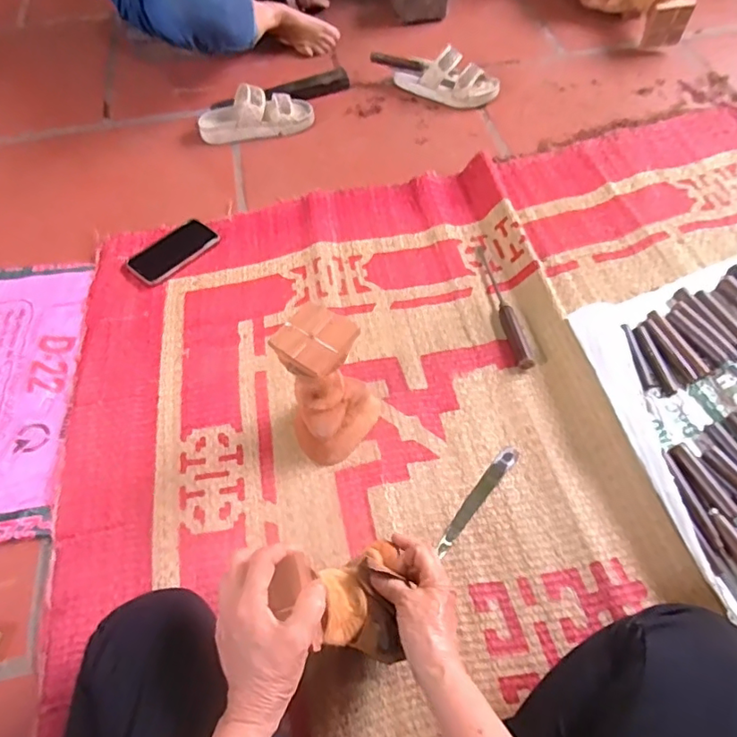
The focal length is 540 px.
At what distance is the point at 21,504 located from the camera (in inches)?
26.60

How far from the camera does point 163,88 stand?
117.5 centimetres

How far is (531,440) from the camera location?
710 millimetres

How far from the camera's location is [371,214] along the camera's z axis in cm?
94.3

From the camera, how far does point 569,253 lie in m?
0.878

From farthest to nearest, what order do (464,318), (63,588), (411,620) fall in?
(464,318) > (63,588) > (411,620)

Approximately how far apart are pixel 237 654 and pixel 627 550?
0.451 m

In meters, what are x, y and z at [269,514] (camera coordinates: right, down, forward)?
(-0.123, 0.182, 0.678)

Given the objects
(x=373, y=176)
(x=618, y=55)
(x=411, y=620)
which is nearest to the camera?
(x=411, y=620)

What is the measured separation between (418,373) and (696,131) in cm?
73.4

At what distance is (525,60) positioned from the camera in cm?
118.2

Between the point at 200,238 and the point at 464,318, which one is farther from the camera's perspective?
the point at 200,238

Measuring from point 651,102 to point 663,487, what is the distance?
808 millimetres

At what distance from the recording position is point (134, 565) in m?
0.647

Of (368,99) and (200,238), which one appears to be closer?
(200,238)

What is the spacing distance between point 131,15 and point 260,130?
38.0 cm

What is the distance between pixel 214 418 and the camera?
2.431 ft

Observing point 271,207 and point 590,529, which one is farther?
point 271,207

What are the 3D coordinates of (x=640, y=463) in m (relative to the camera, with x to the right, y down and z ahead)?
(0.329, 0.115, 0.658)

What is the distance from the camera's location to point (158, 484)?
0.695 meters

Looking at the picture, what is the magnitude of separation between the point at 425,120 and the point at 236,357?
633 mm

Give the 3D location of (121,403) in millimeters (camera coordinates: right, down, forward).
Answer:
(-343, 49, 754)

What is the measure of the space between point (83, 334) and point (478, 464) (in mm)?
609
